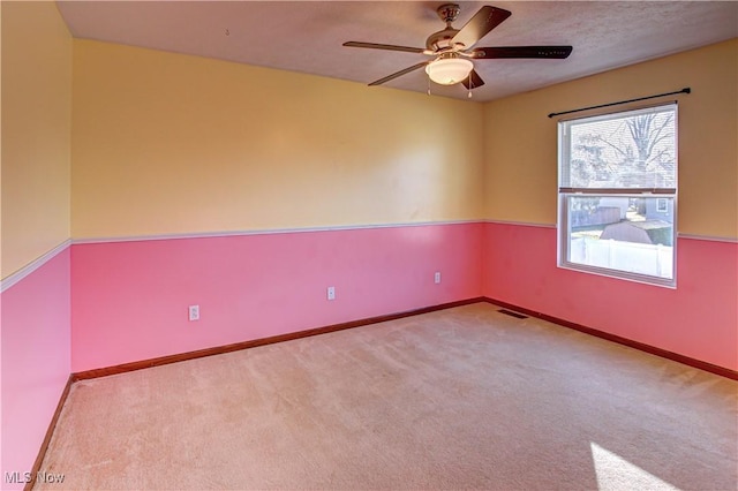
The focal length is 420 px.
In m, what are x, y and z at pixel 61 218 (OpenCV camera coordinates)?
(-1.89, -0.17, 2.60)

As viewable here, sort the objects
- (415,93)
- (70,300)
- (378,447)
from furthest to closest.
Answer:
1. (415,93)
2. (70,300)
3. (378,447)

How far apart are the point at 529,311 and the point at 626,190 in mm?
1550

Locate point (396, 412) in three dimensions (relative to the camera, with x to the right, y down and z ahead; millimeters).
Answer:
(161, 989, 2504)

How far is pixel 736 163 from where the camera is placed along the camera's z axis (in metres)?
2.88

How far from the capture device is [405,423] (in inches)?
93.7

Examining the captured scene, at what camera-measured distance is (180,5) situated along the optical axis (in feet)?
7.59

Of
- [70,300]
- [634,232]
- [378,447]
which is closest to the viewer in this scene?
[378,447]

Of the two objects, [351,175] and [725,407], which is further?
[351,175]

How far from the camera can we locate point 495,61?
327 centimetres

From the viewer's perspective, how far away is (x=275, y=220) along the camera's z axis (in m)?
3.63

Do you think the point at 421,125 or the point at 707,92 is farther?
the point at 421,125

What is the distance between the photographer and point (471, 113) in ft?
15.6

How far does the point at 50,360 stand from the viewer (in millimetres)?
2303

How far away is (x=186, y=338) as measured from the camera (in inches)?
130

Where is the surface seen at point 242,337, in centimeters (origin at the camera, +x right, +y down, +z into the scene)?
(-106, 77, 355)

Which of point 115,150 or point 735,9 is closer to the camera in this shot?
point 735,9

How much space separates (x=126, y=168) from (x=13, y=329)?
1.61m

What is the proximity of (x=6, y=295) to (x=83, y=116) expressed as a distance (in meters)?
1.71

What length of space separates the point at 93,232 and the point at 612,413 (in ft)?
11.6

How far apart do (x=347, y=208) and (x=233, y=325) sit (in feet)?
4.81

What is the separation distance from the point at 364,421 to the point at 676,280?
2639 mm

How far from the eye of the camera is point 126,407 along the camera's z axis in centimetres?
256
